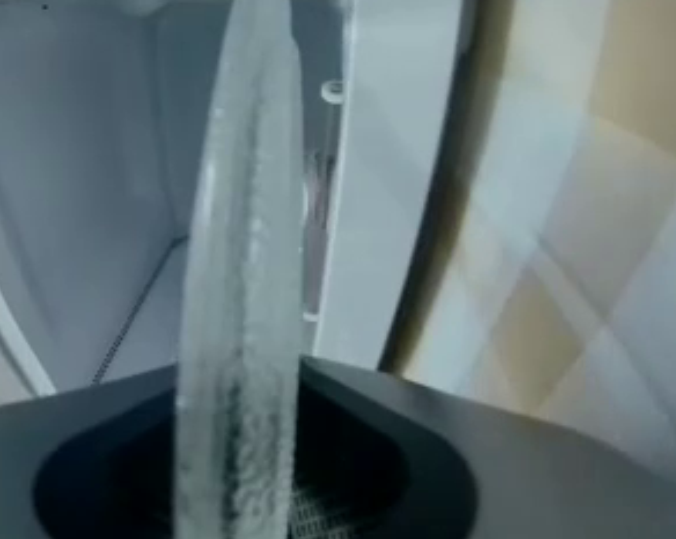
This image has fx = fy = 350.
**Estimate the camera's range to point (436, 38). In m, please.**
Somewhere near 0.092m.

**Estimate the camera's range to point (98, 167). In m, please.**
Somewhere near 0.245m.

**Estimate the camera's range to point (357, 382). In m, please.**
Somewhere near 0.093m.

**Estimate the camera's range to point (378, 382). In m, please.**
Somewhere near 0.094m.

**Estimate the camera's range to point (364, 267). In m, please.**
Somewhere near 0.143m.

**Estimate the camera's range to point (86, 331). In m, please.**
Somewhere near 0.252m.

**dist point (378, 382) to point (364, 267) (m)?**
My estimate is 0.058m.

